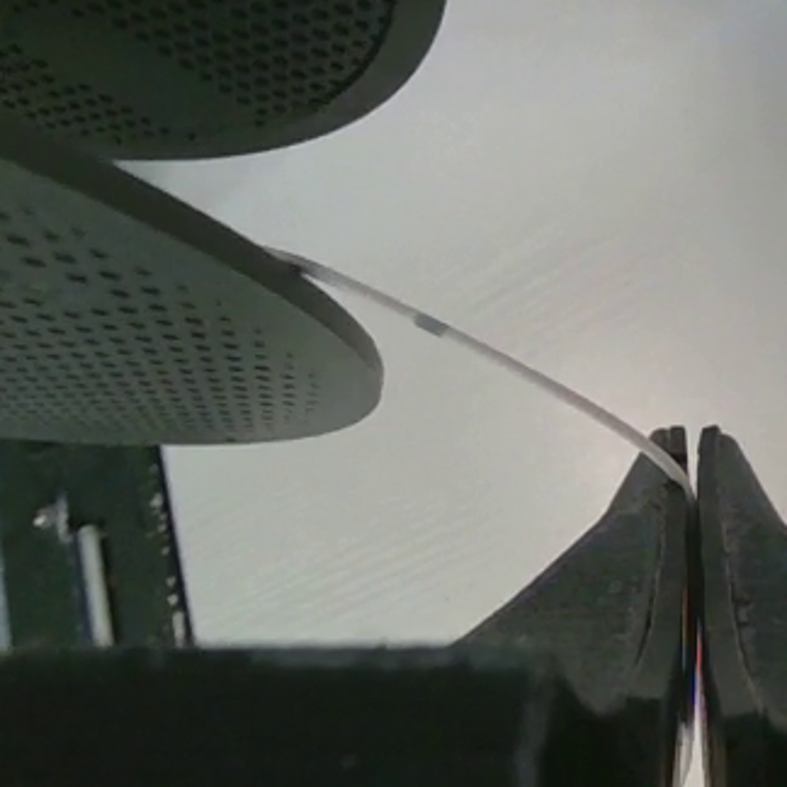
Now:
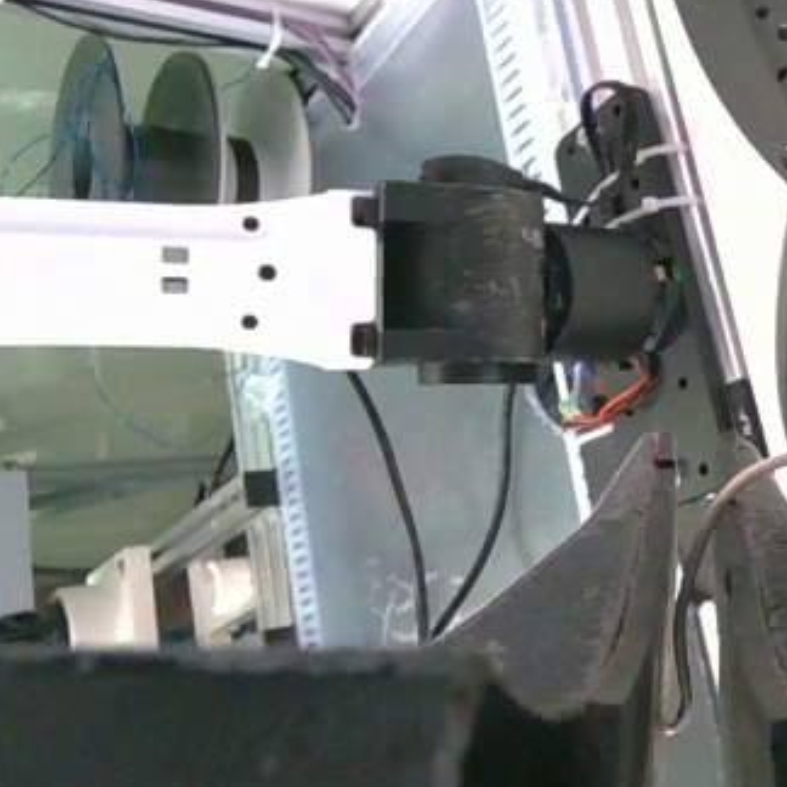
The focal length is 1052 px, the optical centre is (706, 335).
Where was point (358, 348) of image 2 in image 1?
out of view
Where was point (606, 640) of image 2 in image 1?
on the gripper
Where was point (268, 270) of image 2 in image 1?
out of view
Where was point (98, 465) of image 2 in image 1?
out of view
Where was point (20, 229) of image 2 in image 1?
out of view
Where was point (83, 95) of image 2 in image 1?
out of view
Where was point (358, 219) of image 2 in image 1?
out of view
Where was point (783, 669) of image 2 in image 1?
on the gripper
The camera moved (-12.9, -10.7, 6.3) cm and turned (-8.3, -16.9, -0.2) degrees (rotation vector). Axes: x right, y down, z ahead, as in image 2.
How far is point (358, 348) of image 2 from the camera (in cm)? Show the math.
Match in image 1: out of view, so can't triangulate
Depth ≈ 37.7 cm
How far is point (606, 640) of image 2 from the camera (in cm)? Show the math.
Match in image 1: it moves with the camera, so can't triangulate
Depth ≈ 7.8 cm
